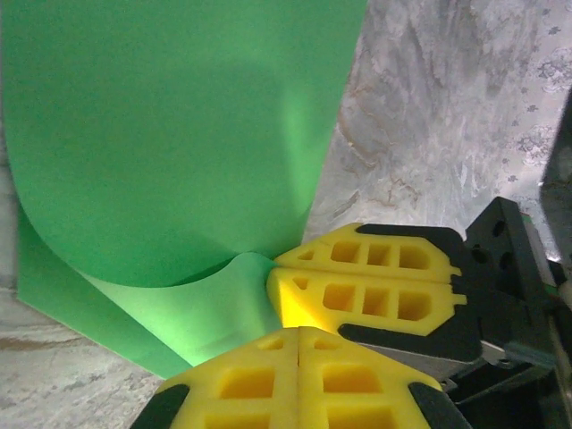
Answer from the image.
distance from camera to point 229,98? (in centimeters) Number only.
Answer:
10.2
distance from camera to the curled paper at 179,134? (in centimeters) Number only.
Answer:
9.2
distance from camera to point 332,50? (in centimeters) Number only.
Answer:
13.4
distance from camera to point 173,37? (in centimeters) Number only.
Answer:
8.4
